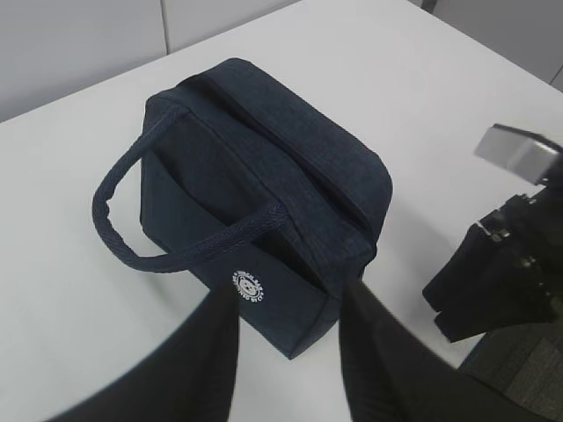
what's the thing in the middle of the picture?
it's a dark navy fabric bag with a strap.
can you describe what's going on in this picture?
a dark navy fabric bag with a strap is lying on a plain white surface. blurry dark gripper fingers reach in from the bottom, and another dark shape pokes in from the right side.
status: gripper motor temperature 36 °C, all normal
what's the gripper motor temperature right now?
36 °C
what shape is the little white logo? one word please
round
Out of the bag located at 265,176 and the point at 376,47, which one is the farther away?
Looking at the bag located at 265,176 and the point at 376,47, the one further back is the point at 376,47.
